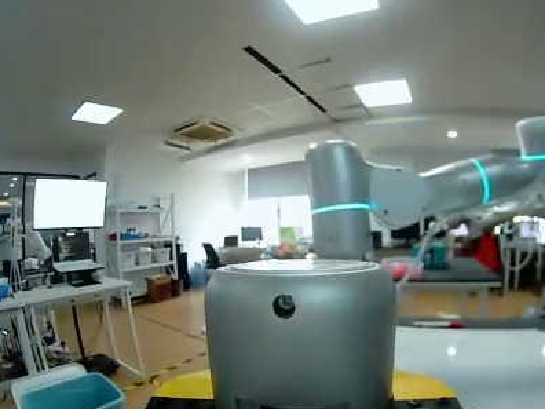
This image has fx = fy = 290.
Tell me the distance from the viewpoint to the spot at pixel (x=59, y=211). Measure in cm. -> 171 cm
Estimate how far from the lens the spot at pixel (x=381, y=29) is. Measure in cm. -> 198 cm
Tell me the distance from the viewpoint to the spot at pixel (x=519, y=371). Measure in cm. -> 33 cm
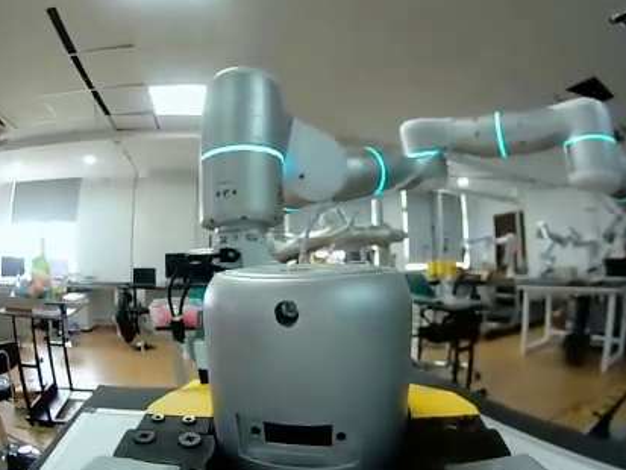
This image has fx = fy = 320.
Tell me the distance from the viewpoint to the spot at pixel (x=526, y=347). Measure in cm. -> 276 cm
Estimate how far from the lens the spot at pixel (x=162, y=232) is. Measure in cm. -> 426 cm
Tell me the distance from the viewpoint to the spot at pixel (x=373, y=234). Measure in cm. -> 196 cm
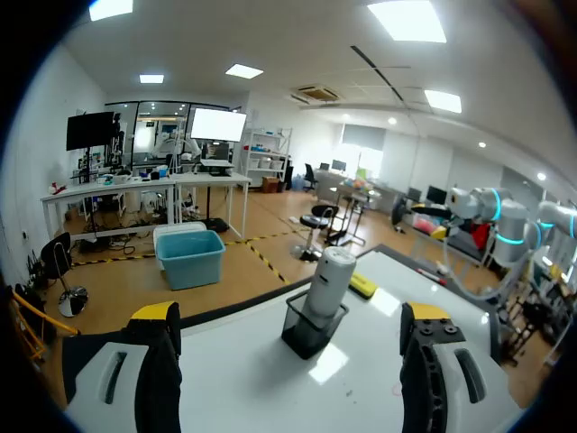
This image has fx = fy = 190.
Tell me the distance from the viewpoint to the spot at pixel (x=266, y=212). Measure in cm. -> 332 cm
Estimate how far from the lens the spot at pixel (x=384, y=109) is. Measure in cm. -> 326 cm
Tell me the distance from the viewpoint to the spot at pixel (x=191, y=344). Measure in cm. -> 25 cm
